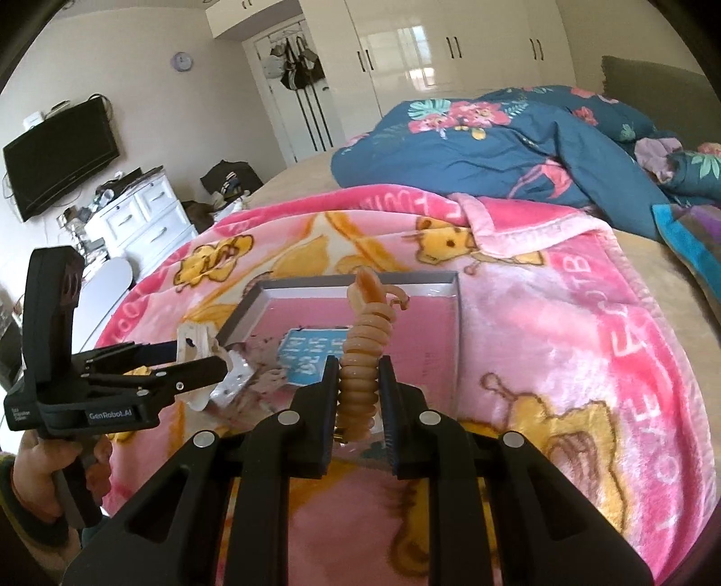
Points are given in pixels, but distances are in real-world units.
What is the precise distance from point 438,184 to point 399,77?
221.0cm

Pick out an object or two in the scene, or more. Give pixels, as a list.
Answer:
- upright peach spiral hair tie [362, 361]

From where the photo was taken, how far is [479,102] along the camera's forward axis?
0.440m

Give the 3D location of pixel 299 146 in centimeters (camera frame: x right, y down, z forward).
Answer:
(-72.5, -185.8, 302.3)

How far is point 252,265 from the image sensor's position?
21.59 inches

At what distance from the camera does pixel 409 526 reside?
159 mm

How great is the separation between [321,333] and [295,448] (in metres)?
0.283

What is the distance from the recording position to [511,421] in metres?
0.200

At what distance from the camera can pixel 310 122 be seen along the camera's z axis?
278.7cm

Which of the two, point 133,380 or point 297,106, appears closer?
point 133,380

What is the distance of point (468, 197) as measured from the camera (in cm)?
42.8

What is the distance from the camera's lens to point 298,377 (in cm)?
30.2

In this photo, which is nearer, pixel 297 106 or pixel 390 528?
pixel 390 528

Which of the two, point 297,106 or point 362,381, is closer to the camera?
point 362,381

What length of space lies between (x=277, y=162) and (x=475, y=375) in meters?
3.429

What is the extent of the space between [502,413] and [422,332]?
13.2cm

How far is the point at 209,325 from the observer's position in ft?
1.393

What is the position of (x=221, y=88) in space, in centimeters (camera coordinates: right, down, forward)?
(-137.5, -209.4, 193.1)
